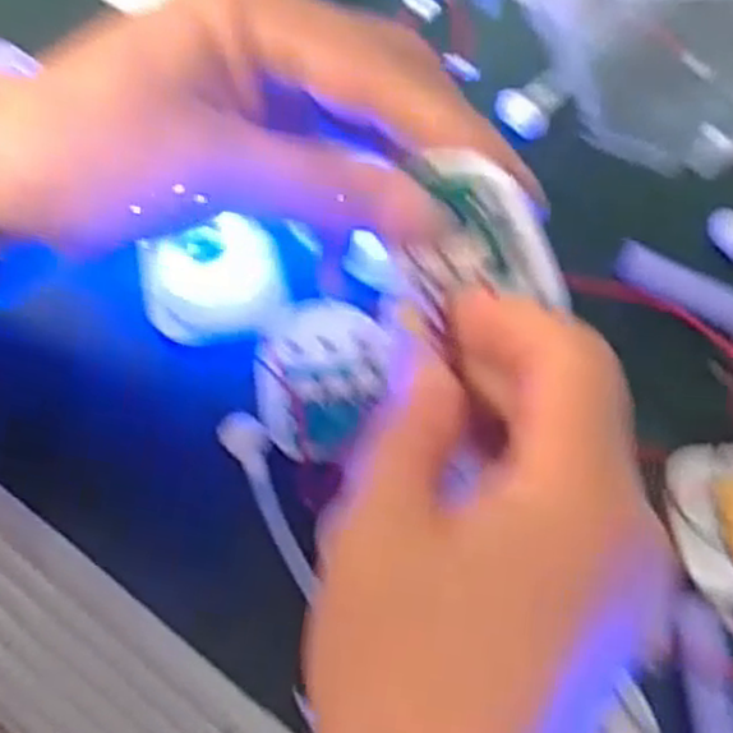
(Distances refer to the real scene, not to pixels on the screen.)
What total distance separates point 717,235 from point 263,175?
218 millimetres

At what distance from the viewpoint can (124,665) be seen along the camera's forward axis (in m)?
0.30

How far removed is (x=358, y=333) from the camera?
1.185ft

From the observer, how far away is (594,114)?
0.42m

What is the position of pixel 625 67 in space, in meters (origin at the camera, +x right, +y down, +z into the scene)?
(0.104, -0.121, 0.415)

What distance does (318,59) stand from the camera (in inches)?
9.30

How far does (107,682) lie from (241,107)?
0.18 meters

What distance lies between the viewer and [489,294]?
243 millimetres

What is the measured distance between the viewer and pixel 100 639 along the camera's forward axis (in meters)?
0.31

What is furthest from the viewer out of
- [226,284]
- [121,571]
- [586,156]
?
[586,156]

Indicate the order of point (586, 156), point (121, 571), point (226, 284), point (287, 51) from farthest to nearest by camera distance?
point (586, 156), point (226, 284), point (121, 571), point (287, 51)

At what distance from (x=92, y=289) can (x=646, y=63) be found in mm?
241

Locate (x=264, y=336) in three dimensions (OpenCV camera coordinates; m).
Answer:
(-0.037, -0.010, 0.356)

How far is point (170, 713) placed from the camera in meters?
0.30

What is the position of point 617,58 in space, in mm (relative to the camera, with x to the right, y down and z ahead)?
(100, -124, 413)

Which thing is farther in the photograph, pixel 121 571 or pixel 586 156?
pixel 586 156

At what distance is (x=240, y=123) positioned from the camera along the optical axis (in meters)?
0.24

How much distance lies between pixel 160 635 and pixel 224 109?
0.17m

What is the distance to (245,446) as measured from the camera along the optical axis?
1.095 feet

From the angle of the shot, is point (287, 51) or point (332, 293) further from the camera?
point (332, 293)

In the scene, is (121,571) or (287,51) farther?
(121,571)

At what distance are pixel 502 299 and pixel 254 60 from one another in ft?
0.27

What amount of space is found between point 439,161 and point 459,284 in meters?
0.03
